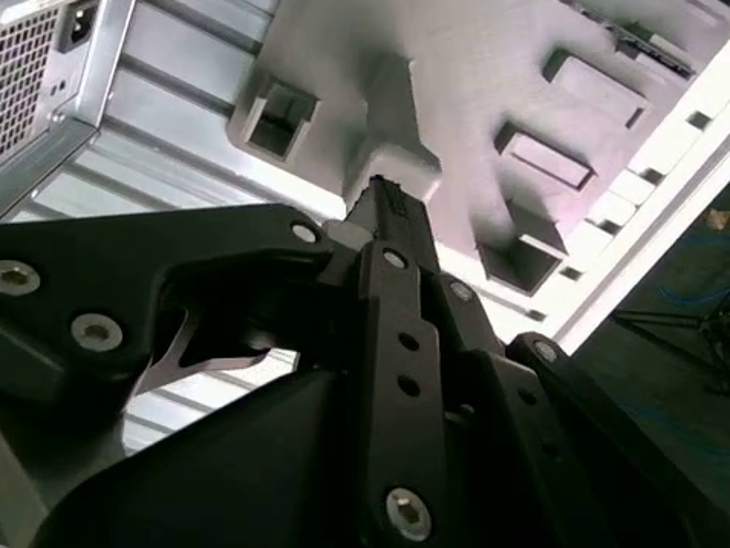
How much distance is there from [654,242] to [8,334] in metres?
0.398

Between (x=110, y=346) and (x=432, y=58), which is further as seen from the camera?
(x=432, y=58)

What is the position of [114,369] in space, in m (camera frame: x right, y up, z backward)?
(-0.030, -0.011, -0.072)

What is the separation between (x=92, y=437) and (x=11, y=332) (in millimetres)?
17

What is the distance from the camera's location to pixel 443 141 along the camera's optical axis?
13.76 inches

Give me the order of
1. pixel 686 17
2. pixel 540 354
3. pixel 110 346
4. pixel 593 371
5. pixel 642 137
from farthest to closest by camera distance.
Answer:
1. pixel 593 371
2. pixel 642 137
3. pixel 686 17
4. pixel 540 354
5. pixel 110 346

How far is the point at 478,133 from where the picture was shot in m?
0.347

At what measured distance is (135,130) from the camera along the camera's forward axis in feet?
1.165

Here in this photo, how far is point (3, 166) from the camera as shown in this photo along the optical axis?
27.2cm

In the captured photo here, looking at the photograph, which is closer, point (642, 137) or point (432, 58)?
point (432, 58)

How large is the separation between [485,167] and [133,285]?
0.985ft

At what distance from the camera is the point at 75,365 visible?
6.9cm

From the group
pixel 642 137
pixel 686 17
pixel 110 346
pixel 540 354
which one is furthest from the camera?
pixel 642 137

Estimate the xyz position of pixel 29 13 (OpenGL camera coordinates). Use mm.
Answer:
(-114, 89, -198)

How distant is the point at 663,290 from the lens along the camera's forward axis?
1.388m

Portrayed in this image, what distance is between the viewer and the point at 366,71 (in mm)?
329

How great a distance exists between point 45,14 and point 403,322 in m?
0.234

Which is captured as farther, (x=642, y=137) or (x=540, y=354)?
(x=642, y=137)

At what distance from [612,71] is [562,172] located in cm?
6.0

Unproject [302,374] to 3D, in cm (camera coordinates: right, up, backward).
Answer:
(-0.9, -1.5, -9.2)

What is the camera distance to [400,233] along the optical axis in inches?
5.76

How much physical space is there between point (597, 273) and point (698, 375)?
1.335 metres

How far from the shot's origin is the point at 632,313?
1.300 meters
